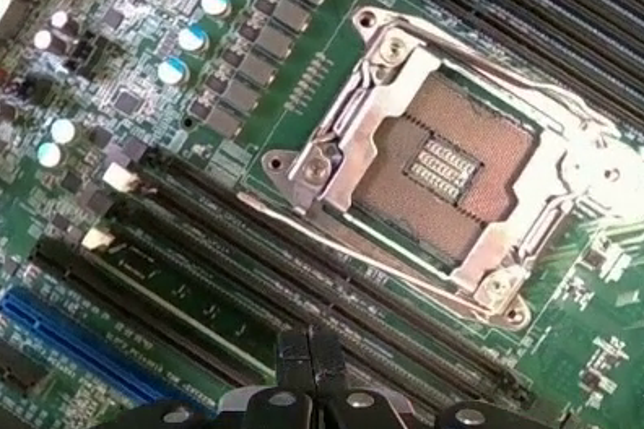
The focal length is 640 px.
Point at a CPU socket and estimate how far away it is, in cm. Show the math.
Pixel: (446, 166)
Endpoints: (398, 277), (526, 76)
Size in pixels = √((526 − 398)² + (277 − 76)²) = 238 px
Real size ≈ 7.7 cm
Distance from the camera = focal length × real size ÷ size in pixels = 640 × 7.7 ÷ 238 = 20.7 cm
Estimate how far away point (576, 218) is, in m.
0.21
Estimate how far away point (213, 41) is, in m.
0.21
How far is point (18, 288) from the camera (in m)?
0.22
